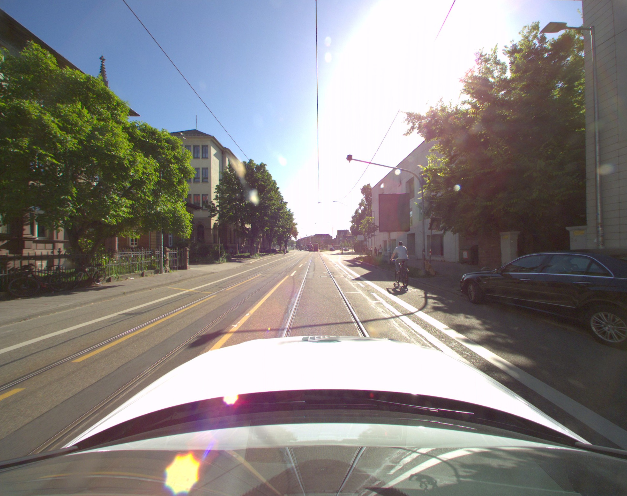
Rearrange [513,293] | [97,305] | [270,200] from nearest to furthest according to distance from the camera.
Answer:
[513,293]
[97,305]
[270,200]

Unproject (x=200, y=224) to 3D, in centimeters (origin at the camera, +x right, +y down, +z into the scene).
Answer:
(-1902, -359, 3787)

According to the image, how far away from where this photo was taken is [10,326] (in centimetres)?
535

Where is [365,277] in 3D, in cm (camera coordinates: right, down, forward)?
(260, 165, 1283)

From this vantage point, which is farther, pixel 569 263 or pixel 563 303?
pixel 569 263

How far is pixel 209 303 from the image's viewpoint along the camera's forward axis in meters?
6.74

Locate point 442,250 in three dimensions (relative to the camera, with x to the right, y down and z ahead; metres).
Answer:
(12.06, 0.33, 22.66)

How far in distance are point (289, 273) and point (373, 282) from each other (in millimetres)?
5846

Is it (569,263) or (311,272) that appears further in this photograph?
(311,272)

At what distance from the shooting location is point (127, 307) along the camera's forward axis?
6725 mm

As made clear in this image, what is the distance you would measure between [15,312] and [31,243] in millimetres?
8398

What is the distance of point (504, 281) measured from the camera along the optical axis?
544 centimetres

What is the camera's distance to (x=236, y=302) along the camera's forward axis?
6771 millimetres

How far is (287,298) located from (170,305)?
3.29m

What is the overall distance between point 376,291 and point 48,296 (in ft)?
37.6

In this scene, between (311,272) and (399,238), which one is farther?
(399,238)

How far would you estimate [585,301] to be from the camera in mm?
4050

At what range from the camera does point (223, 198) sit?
36956mm

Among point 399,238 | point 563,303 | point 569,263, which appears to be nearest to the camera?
point 563,303

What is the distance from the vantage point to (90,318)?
223 inches

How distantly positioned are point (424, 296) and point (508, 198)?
19.7ft

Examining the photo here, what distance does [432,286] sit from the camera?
9597 millimetres

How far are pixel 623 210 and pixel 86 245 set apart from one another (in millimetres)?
22699
